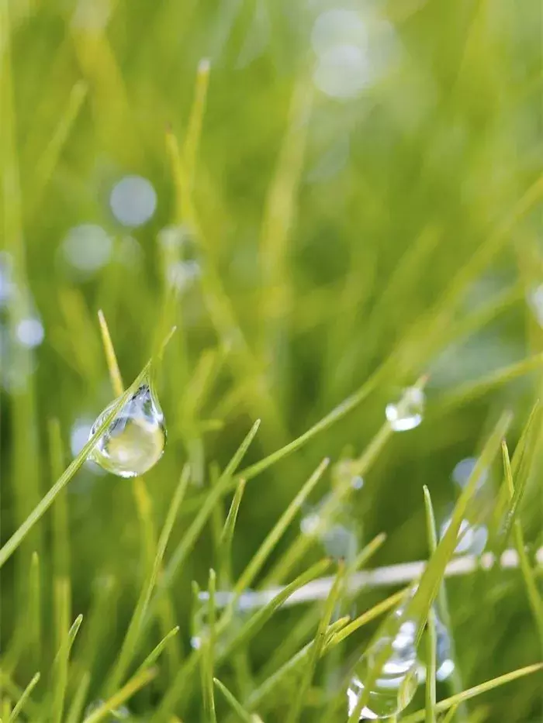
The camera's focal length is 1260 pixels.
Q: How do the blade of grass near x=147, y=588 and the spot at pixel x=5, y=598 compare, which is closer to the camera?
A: The blade of grass near x=147, y=588.
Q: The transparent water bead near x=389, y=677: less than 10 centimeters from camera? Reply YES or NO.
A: YES.
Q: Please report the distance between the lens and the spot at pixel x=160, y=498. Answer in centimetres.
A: 8.0 centimeters.
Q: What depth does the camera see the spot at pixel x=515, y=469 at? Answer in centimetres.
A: 6.4 centimeters.
